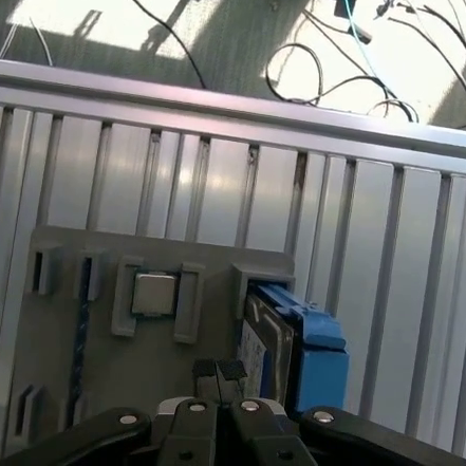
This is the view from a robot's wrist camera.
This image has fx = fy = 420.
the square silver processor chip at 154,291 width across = 3.1 cm.
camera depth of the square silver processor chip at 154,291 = 31.6 cm.
